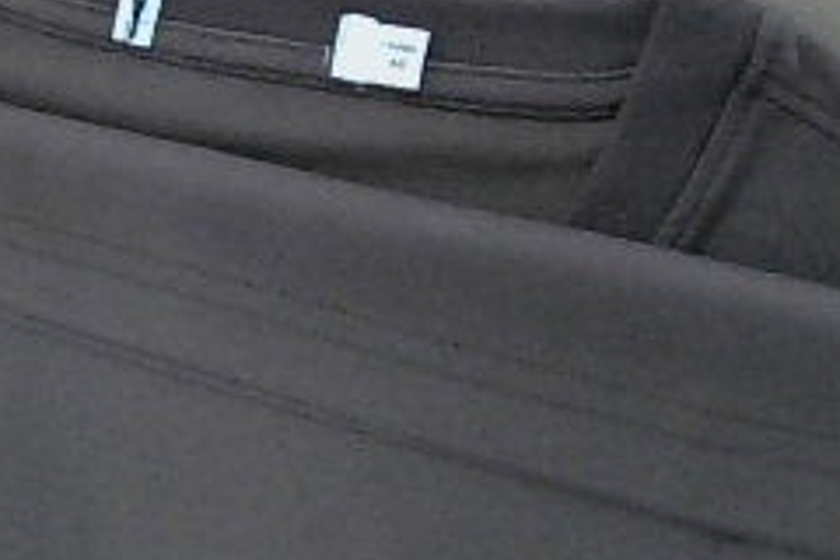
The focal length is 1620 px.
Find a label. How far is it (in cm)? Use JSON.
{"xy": [379, 50], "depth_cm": 32.4}
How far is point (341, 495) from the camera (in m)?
0.328
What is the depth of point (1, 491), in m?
0.350
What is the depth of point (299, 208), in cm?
32.5
